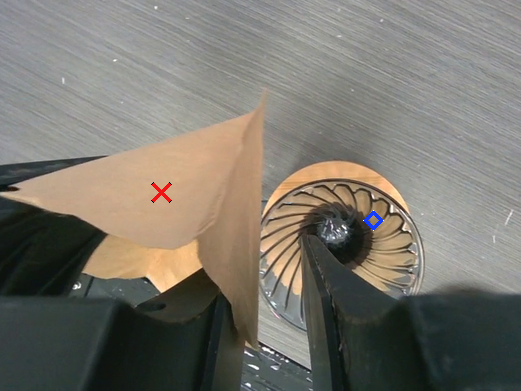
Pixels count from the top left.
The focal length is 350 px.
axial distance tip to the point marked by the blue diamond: 68 millimeters.
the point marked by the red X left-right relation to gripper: Left.
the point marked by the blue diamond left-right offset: Right: 68 millimeters.
